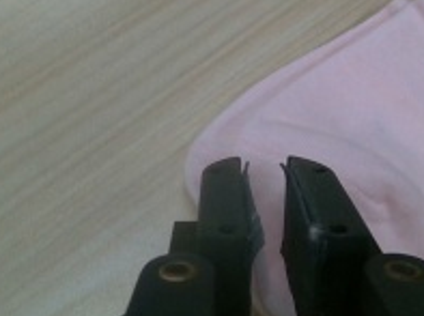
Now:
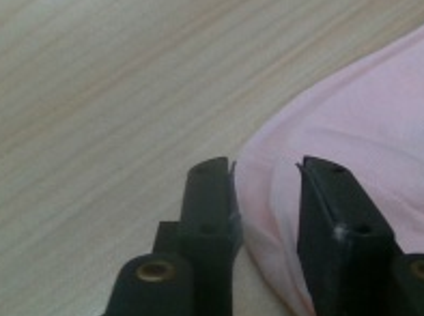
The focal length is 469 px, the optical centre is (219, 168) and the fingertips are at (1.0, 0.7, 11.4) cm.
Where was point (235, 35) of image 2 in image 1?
[168, 31]
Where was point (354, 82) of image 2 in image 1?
[305, 75]
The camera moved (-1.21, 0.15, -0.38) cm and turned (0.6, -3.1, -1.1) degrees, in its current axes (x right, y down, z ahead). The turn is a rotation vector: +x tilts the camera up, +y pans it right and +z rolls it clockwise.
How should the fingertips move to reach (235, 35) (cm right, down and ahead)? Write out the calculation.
Same point in image 1: (168, 31)
Lens distortion: small
Corrected for the turn = (168, 31) rotated by (-0.6, 3.1, 1.1) degrees = (196, 36)
Shift in x = 196 - 235 = -39 px
Pixels from centre = 196 - 219 = -23 px
Depth = (focal length · move right - pixels from centre · move ahead) / shift = (469 · (-1.21) - (-23) · (-0.38)) / (-39) = (-567.49 - 8.74) / (-39) = -576.23 / (-39) = 14.8 cm
Right of the camera = (x - centre x) · depth / focal length = (235 - 219) · 14.8 / 469 = 0.5 cm
Down from the camera = (y - centre y) · depth / focal length = (35 - 168) · 14.8 / 469 = -4.2 cm
From the fingertips = (right, down, depth) - fingertips = (0.5, -4.2, 14.8) - (1.0, 0.7, 11.4) = (-0.5, -4.9, 3.4) cm
Would closing now pinch that exact spot? no
